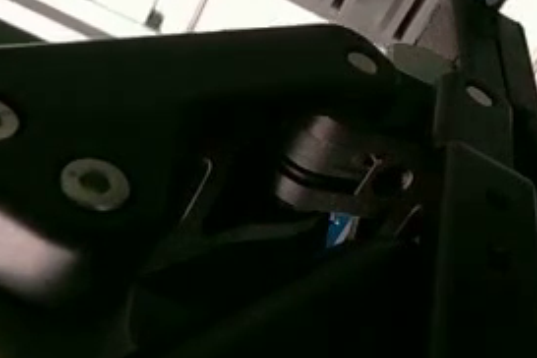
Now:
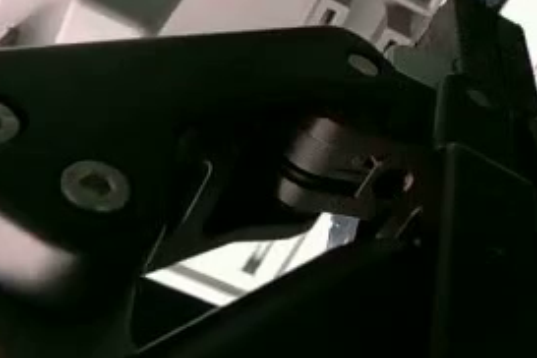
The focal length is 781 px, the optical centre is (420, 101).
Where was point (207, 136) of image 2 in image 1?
on the gripper
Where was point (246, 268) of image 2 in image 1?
hidden
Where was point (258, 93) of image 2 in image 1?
on the gripper
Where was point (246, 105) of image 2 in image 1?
on the gripper
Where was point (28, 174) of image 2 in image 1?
on the gripper
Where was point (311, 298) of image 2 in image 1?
on the gripper
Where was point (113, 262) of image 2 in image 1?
on the gripper
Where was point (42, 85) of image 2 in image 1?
on the gripper
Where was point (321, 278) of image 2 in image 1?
on the gripper
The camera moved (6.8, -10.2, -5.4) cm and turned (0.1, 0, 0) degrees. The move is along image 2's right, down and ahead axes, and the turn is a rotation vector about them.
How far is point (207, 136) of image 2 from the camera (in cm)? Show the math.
In image 1: it moves with the camera, so can't triangulate
Depth ≈ 9.2 cm
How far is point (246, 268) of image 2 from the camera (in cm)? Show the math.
In image 1: hidden, so can't triangulate
Depth ≈ 52.0 cm
